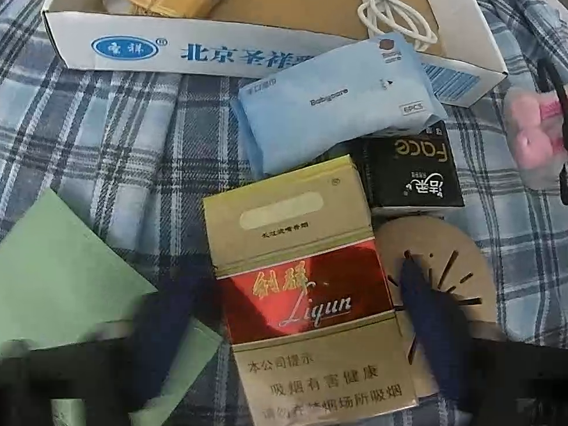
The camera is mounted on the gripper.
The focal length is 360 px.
To drag the green card at (53, 281) toward the middle of the image, which side of it do you hold, left or right?
right

If this photo were rotated 90 degrees clockwise, would the light blue tissue pack be above or below the green card at (53, 281)?
below

